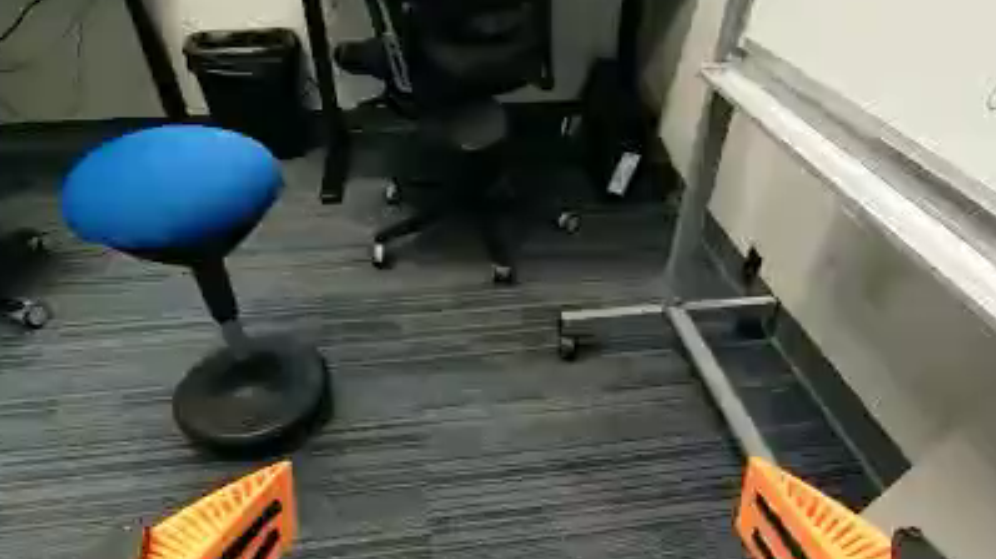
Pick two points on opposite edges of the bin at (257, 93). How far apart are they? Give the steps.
Actual size ≈ 34.2 cm
Opposite edges: (206, 100), (305, 88)
Apparent size = sqrt((305 - 206)^2 + (100 - 88)^2) = 100 px
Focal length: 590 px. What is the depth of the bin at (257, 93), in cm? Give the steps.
Depth = focal length * actual size / apparent size = 590 * 34.2 / 100 = 201.8 cm
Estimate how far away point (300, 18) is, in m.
2.170
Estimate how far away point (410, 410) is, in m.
1.338
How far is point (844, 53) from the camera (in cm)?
78.7
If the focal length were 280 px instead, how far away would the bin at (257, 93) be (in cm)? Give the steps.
Depth = focal length * actual size / apparent size = 280 * 34.2 / 100 = 95.8 cm
